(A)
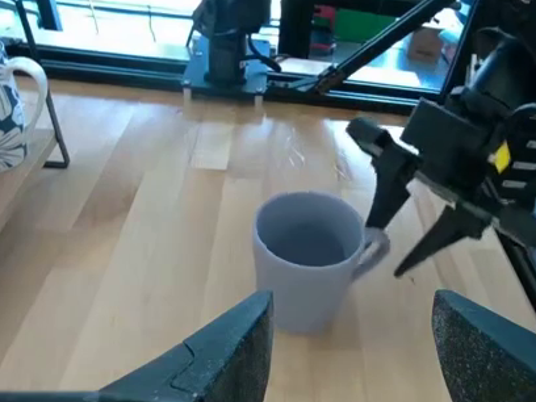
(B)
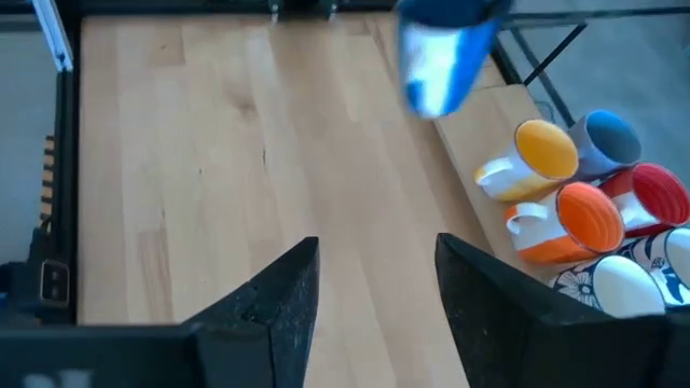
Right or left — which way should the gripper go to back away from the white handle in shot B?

left

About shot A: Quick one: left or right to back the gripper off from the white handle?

right

